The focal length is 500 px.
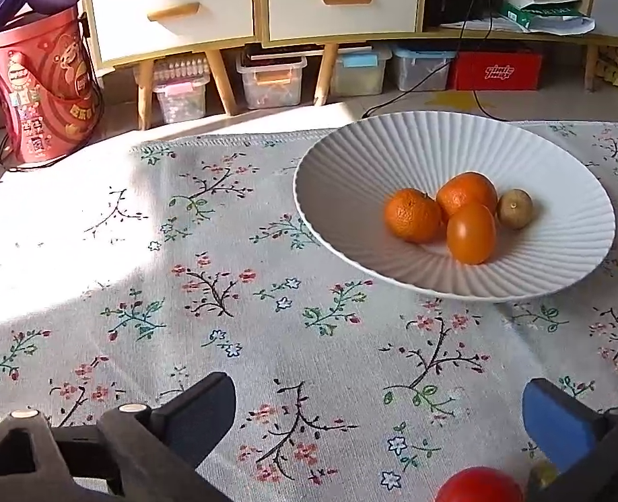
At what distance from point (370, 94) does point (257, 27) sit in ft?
1.22

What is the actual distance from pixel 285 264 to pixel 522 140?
0.682 ft

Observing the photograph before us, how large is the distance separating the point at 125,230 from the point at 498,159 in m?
0.28

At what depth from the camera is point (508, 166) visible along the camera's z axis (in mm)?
355

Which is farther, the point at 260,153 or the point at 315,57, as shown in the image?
the point at 315,57

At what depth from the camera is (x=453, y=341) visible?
10.24 inches

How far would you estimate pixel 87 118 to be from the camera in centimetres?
114.9

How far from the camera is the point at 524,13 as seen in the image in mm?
1148

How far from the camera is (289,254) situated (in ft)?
1.06

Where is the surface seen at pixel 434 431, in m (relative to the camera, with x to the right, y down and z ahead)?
(0.058, 0.085, 0.221)

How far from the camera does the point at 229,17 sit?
102.7cm

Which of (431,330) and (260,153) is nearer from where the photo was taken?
(431,330)

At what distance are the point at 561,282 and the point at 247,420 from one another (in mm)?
175

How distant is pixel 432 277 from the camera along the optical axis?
0.27 m

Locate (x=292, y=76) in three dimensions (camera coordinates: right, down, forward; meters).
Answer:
(-0.049, -0.431, 1.196)

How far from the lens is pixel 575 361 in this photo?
0.24m

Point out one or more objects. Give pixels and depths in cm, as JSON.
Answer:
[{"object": "tomato", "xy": [477, 496], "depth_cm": 16.8}]

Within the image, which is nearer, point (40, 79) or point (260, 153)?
point (260, 153)
